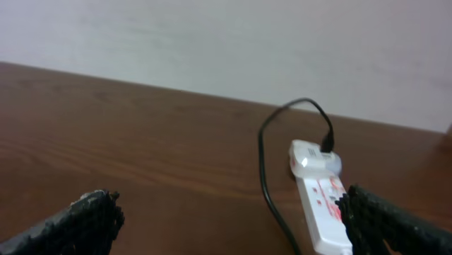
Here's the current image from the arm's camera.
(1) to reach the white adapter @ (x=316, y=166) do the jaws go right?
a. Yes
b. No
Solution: a
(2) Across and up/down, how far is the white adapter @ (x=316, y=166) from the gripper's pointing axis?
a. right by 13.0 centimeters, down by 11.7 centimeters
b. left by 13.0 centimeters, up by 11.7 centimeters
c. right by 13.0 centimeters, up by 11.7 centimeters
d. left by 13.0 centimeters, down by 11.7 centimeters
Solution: a
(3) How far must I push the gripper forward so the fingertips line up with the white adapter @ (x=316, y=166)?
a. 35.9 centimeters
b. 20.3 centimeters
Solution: b
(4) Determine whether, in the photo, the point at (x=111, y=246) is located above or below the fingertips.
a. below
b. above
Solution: a
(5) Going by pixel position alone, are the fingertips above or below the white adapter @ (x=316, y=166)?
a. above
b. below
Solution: b
